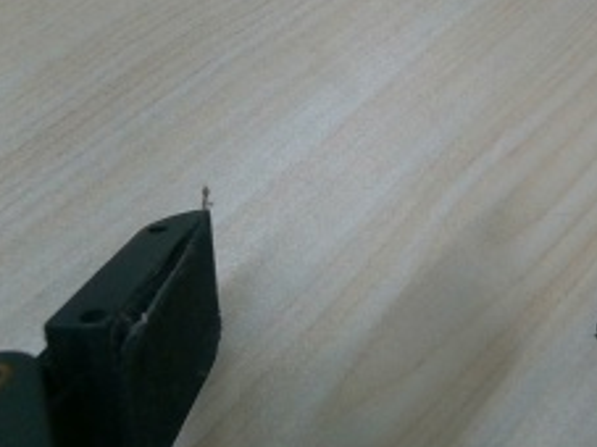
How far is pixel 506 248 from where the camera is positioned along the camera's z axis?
0.407 ft

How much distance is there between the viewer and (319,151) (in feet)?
0.427

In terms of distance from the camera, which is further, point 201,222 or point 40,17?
point 40,17

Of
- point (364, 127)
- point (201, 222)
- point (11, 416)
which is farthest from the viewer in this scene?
point (364, 127)

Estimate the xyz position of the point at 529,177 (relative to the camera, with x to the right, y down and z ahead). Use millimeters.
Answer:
(55, -11, 131)

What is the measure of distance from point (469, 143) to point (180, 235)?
3.09 inches

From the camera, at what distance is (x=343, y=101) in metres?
0.135

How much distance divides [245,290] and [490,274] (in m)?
0.052

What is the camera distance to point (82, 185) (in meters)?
0.124

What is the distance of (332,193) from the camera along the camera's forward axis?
4.98 inches

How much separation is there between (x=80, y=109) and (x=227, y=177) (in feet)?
0.118

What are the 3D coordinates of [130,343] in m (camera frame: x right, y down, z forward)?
(-0.019, 0.013, 0.067)

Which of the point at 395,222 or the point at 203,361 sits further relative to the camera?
the point at 395,222

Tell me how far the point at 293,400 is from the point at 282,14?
3.65 inches

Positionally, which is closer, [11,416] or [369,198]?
[11,416]

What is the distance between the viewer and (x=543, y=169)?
0.132m

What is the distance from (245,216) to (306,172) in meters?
0.017

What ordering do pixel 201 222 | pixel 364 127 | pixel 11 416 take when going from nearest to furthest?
pixel 11 416 < pixel 201 222 < pixel 364 127

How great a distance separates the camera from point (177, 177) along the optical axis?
0.126m

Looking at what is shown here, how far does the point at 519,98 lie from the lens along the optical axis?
139mm

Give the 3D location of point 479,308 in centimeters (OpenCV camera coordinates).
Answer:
(3.9, 1.8, 11.9)

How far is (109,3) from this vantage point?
141 millimetres

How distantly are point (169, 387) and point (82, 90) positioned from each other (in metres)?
0.081
